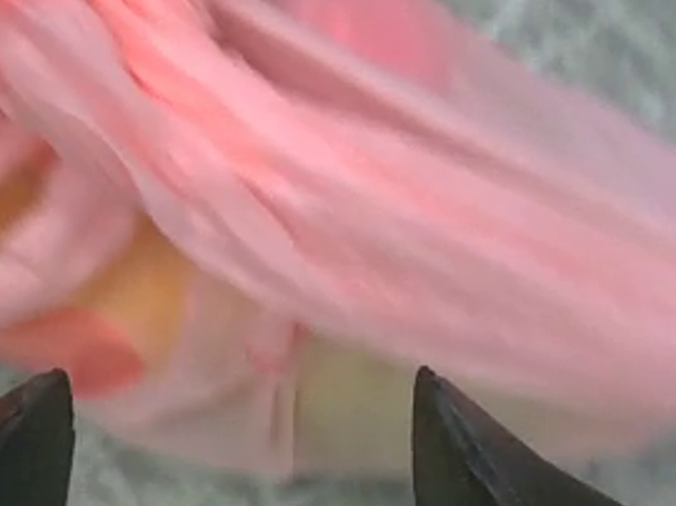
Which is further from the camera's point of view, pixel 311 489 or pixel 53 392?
pixel 311 489

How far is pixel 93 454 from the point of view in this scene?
0.966 feet

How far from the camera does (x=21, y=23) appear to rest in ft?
0.541

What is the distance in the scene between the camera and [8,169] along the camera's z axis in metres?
0.198

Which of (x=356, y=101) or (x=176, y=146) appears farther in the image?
(x=356, y=101)

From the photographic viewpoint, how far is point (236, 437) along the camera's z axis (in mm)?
268

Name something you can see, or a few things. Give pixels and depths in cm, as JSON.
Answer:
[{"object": "bag", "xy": [279, 156], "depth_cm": 17.8}]

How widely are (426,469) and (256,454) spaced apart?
14.6cm

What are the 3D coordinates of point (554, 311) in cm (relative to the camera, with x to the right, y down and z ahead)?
(4.3, 1.2, 20.1)

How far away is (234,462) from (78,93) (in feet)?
0.460

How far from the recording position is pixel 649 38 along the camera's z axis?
0.371 meters

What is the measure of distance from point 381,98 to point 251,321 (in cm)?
6.2

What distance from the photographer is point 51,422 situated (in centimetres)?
13.2

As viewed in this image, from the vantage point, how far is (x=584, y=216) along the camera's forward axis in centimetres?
20.9

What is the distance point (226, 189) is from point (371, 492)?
0.168 m

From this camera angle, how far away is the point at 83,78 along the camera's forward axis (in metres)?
0.169

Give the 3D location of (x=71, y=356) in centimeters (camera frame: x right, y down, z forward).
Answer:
(-6.6, 2.6, 24.0)
